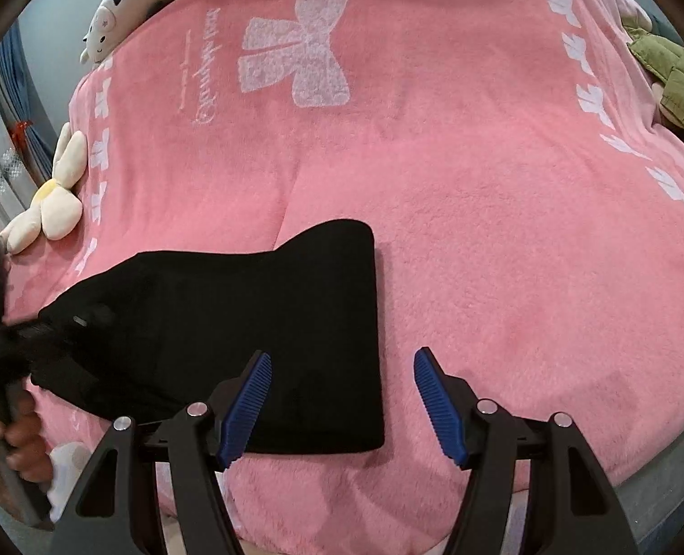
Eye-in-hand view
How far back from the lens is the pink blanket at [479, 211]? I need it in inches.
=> Around 8.7in.
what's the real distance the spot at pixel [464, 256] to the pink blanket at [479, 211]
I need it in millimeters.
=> The distance is about 57mm.
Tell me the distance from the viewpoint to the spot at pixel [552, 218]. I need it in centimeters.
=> 19.2cm from the camera.
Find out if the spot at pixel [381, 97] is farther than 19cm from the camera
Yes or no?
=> Yes
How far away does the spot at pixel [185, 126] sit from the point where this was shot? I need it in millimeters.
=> I'd estimate 442mm.
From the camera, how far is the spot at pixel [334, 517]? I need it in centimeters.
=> 11.9cm or so.
